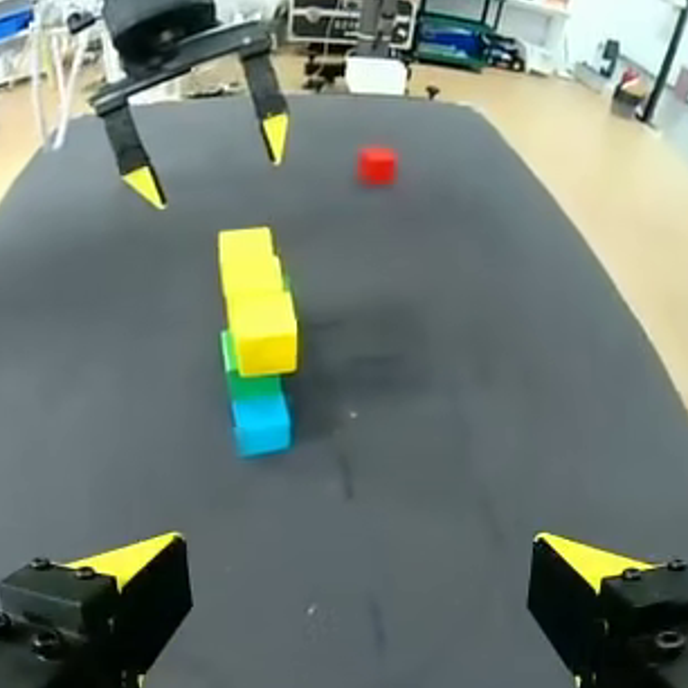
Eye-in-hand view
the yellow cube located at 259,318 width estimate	3.1 cm.
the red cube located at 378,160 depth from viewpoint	46.9 cm.
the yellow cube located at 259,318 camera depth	23.0 cm.
